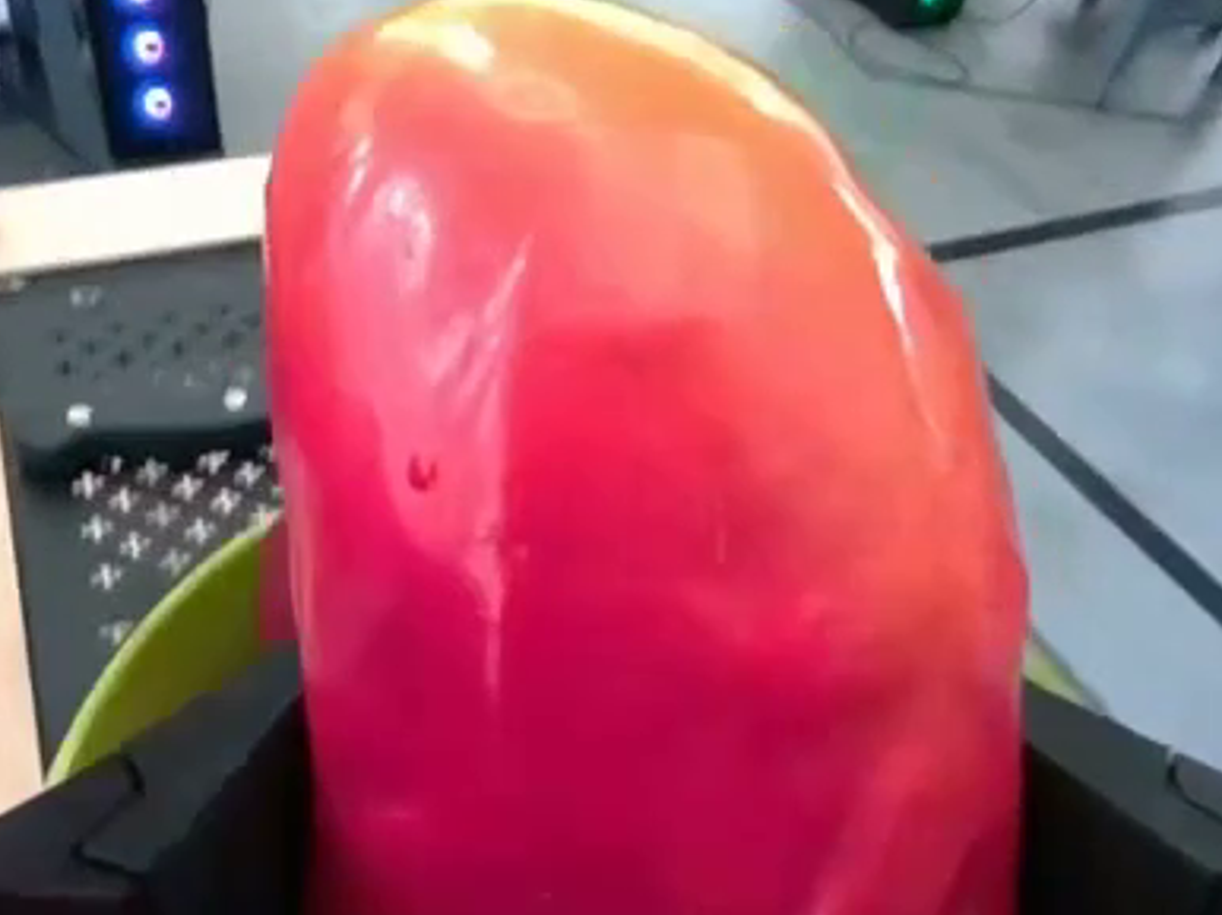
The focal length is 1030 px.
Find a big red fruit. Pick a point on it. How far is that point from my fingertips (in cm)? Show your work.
Where the fingertips would meet: pixel (620, 671), depth ≈ 10.9 cm
Big red fruit: pixel (641, 533), depth ≈ 6.7 cm
Ahead = object depth − fingertip depth = 6.7 − 10.9 = -4.2 cm
Right of the fingertips ≈ -0.3 cm
Down from the fingertips ≈ -1.6 cm
Straight-line distance = √(ahead² + right² + down²) = √((-4.2)² + (-0.3)² + (-1.6)²) = 4.5 cm
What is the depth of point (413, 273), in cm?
7.1
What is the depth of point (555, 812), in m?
0.068
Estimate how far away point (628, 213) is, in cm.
6.9
